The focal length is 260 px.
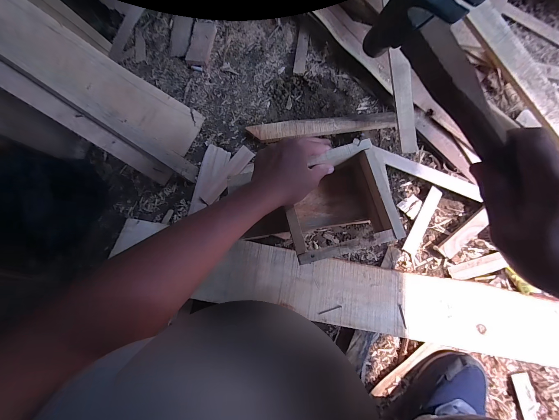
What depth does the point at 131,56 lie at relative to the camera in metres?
0.623

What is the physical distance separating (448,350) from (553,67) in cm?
62.3

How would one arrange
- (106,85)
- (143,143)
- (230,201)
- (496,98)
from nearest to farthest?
(230,201) < (106,85) < (143,143) < (496,98)

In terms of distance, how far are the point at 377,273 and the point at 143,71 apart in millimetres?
705

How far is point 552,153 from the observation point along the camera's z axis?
0.176m

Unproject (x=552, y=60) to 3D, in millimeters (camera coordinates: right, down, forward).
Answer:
(591, -324, 555)

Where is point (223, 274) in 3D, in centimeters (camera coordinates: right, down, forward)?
(-10.7, 12.3, 49.1)

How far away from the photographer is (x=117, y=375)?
16.3 cm

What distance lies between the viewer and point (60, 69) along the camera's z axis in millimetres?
362

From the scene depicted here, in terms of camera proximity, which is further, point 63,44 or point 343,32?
point 343,32

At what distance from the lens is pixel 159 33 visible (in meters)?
0.633

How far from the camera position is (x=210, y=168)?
1.844ft

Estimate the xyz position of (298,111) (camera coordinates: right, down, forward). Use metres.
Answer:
(0.043, -0.225, 0.584)

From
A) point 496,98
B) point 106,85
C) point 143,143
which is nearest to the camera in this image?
point 106,85

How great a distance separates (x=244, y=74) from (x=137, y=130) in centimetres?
28.6

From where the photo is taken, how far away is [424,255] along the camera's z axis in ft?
1.720

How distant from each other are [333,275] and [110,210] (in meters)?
0.499

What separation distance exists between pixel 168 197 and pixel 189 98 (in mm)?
242

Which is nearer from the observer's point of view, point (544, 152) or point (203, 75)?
point (544, 152)

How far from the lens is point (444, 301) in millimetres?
483

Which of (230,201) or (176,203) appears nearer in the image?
(230,201)

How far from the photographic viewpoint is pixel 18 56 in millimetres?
326

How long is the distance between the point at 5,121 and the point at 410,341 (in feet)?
2.747
